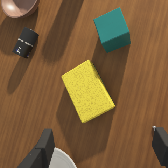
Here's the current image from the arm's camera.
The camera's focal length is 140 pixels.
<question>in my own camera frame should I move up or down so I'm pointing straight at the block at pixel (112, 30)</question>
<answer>up</answer>
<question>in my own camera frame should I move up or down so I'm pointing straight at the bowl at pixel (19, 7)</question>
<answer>up</answer>
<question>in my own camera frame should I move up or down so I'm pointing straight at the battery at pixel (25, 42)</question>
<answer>up</answer>
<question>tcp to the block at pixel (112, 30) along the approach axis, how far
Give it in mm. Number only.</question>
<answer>139</answer>
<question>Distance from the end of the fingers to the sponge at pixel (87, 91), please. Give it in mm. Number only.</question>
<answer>119</answer>
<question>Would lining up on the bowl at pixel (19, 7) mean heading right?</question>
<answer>no</answer>
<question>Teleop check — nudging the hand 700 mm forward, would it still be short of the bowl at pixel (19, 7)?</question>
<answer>no</answer>
